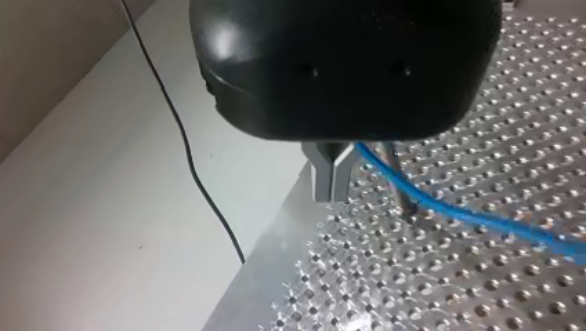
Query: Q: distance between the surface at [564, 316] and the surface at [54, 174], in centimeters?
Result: roughly 200.2 cm
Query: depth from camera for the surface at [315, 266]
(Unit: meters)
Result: roughly 0.350 m
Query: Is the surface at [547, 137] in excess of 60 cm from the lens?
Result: no
